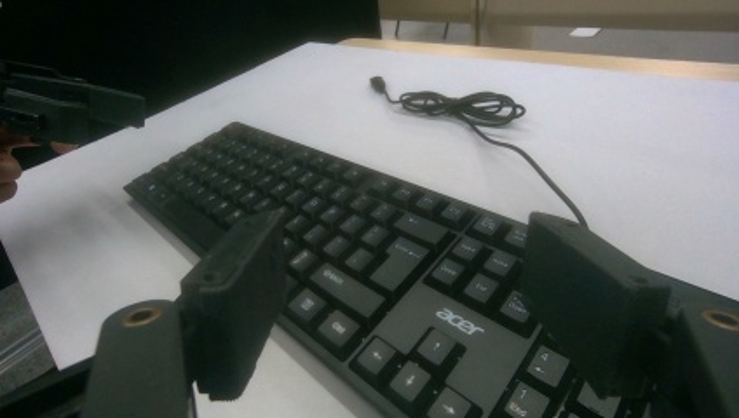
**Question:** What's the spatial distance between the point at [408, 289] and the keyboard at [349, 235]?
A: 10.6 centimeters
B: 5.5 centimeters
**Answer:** B

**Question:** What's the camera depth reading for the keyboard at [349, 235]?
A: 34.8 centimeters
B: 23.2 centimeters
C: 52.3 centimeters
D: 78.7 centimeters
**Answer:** B

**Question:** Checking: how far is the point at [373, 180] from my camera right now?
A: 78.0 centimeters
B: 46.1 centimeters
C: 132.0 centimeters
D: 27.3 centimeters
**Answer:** D

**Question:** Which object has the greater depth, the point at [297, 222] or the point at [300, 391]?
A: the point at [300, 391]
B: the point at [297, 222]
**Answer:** B

